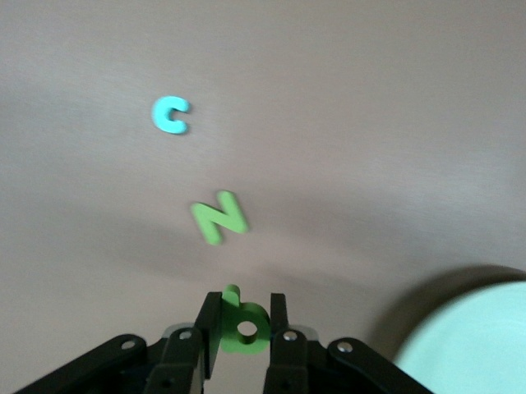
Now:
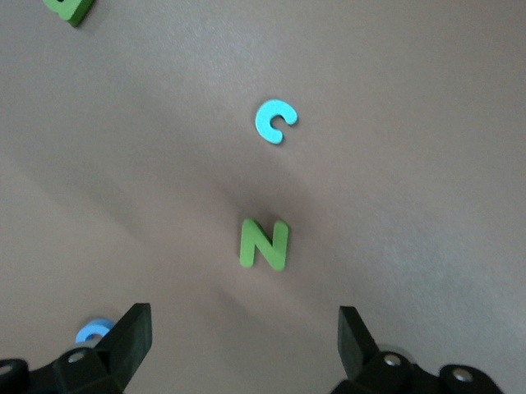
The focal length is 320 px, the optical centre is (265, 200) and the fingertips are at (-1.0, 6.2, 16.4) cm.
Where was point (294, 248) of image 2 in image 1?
[247, 206]
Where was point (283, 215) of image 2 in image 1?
[221, 186]
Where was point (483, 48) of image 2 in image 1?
out of view
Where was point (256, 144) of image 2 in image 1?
[168, 142]
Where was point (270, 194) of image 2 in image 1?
[201, 175]
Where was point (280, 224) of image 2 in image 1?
[222, 194]
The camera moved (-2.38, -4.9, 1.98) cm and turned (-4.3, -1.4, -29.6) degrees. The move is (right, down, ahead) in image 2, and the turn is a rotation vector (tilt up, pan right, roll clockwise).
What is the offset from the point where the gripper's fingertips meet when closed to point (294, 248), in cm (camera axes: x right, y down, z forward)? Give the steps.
In image 1: (247, 206)
Lens distortion: small
With the camera's turn undone = (247, 206) rotated by (4.3, 1.4, 29.6) degrees = (260, 175)
Disparity in y = 175 − 248 = -73 px
Pixels from centre = 175 − 200 = -25 px
Depth = (focal length × move down − pixels from centre × move ahead) ÷ disparity = (320 × (-4.9) − (-25) × 1.98) ÷ (-73) = (-1568 − (-49.5)) ÷ (-73) = -1518.5 ÷ (-73) = 20.8 cm
Right of the camera = (x − centre x) × depth ÷ focal length = (294 − 265) × 20.8 ÷ 320 = 1.9 cm
Down from the camera = (y − centre y) × depth ÷ focal length = (248 − 200) × 20.8 ÷ 320 = 3.1 cm
From the fingertips = (right, down, depth) − fingertips = (1.9, 3.1, 20.8) − (-1.0, 6.2, 16.4) = (2.9, -3.1, 4.4) cm
Between the fingers? no
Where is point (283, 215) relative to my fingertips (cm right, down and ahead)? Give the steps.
In image 1: (221, 186)
Lens distortion: small
With the camera's turn undone = (221, 186) rotated by (4.3, 1.4, 29.6) degrees = (247, 145)
Disparity in y = 145 − 215 = -70 px
Pixels from centre = 145 − 200 = -55 px
Depth = (focal length × move down − pixels from centre × move ahead) ÷ disparity = (320 × (-4.9) − (-55) × 1.98) ÷ (-70) = (-1568 − (-108.9)) ÷ (-70) = -1459.1 ÷ (-70) = 20.8 cm
Right of the camera = (x − centre x) × depth ÷ focal length = (283 − 265) × 20.8 ÷ 320 = 1.2 cm
Down from the camera = (y − centre y) × depth ÷ focal length = (215 − 200) × 20.8 ÷ 320 = 1.0 cm
From the fingertips = (right, down, depth) − fingertips = (1.2, 1.0, 20.8) − (-1.0, 6.2, 16.4) = (2.2, -5.2, 4.4) cm
Between the fingers? no
